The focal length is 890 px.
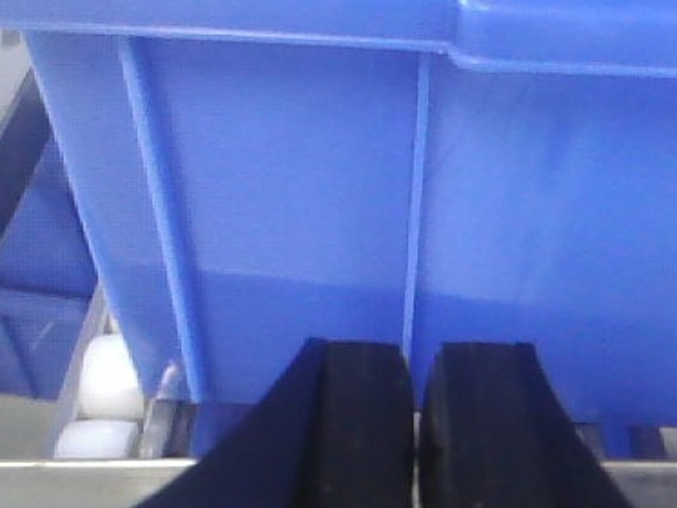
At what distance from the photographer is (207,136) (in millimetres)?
229

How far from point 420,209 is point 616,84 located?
0.199 feet

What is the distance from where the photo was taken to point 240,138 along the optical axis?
8.97 inches

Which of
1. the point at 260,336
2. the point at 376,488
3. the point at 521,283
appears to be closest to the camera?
the point at 376,488

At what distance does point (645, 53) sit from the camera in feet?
0.595

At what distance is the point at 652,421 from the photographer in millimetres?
298

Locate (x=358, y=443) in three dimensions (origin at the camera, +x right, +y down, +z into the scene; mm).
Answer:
(2, 20, 98)

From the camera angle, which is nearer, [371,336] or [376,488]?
[376,488]

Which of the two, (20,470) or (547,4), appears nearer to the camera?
(547,4)

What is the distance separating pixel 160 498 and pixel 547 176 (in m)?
0.163

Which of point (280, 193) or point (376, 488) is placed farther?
point (280, 193)

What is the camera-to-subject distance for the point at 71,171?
0.249 m

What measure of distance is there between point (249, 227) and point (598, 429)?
0.141 meters

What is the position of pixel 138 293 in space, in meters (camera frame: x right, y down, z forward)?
(-0.062, 0.012, 0.284)

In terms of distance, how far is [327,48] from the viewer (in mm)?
202

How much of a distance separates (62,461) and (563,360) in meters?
0.158

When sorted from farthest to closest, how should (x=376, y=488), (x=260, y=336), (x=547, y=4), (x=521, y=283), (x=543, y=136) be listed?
(x=260, y=336) > (x=521, y=283) > (x=543, y=136) > (x=547, y=4) > (x=376, y=488)

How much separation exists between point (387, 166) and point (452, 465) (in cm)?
14.5

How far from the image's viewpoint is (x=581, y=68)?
185 millimetres

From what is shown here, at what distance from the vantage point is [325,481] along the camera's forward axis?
92mm

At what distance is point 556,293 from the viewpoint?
10.14 inches

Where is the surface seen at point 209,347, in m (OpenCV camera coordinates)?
(-0.041, 0.030, 0.295)

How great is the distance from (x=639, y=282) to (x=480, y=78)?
8.6 centimetres
